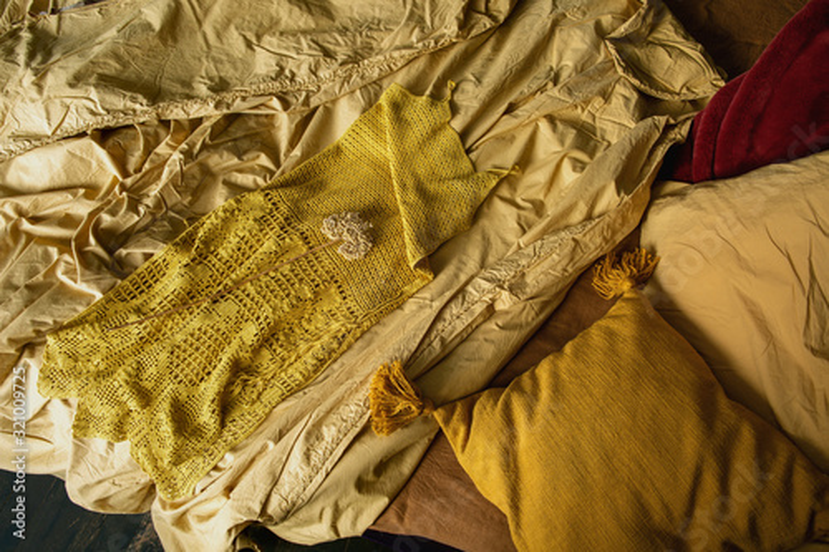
How wide is the yellow tassel located at [395, 400], so I know how far to open the claw, in cm? A rough figure will do. Digits only. 8
Tell me how far into the scene the yellow tassel located at [395, 400] sits, measured from the camera. Give it in cm. A rough figure will do. Digits only. 74
